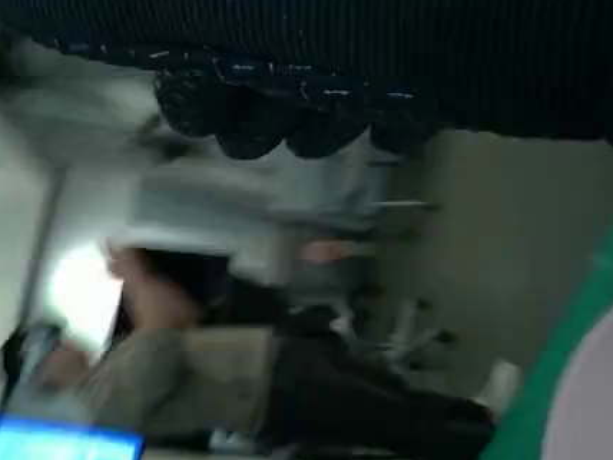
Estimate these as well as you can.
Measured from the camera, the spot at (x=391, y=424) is 1.68 m away.
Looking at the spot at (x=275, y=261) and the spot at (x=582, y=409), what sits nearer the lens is the spot at (x=582, y=409).
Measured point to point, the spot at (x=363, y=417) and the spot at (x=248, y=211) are 2.79 m apart.
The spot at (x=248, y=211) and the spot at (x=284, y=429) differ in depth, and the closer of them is the spot at (x=284, y=429).
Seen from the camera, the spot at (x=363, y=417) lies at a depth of 1.66 m.
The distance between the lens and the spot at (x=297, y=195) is 3.46 m.
